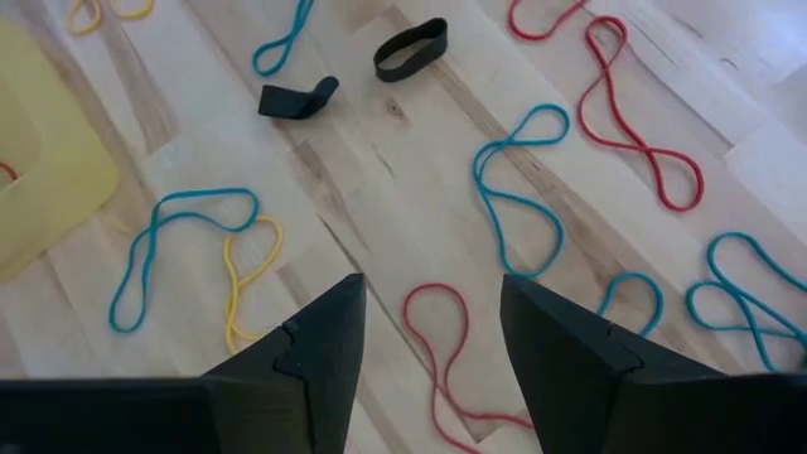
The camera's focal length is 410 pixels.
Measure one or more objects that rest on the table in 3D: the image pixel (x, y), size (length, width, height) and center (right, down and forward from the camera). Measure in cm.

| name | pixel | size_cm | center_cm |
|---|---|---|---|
| black rubber band | [434, 29] | [5.4, 2.4, 2.1] | [0.5, -11.8, 27.7] |
| black rubber band | [275, 101] | [5.5, 2.2, 2.0] | [-7.0, -8.5, 28.0] |

